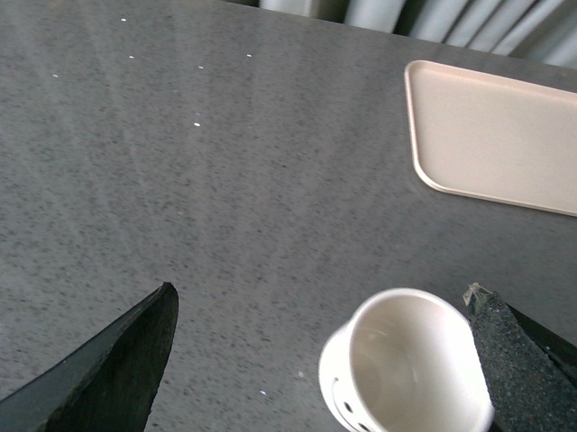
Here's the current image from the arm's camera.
Of the mug at pixel (406,373) and the surface at (24,48), nearest the camera position is the mug at pixel (406,373).
Between the surface at (178,221) and the surface at (534,227), the one that lies farther from the camera is the surface at (534,227).
The distance between the lens and the surface at (224,189) is 343 mm.
The surface at (532,288) has a depth from the camera of 349 mm.
The distance from the camera to the surface at (87,282) comes out to 280 mm.
The depth of the surface at (537,205) is 396 mm.
